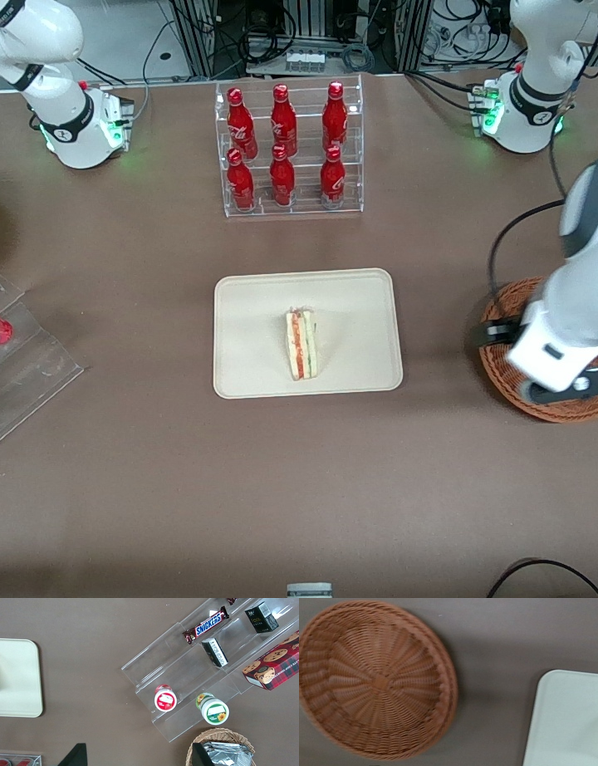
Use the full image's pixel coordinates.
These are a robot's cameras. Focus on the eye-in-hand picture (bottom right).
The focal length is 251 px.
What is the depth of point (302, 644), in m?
0.414
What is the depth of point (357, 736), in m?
0.493
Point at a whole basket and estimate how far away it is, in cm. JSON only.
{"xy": [374, 687], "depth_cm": 47.7}
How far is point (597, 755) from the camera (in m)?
0.515
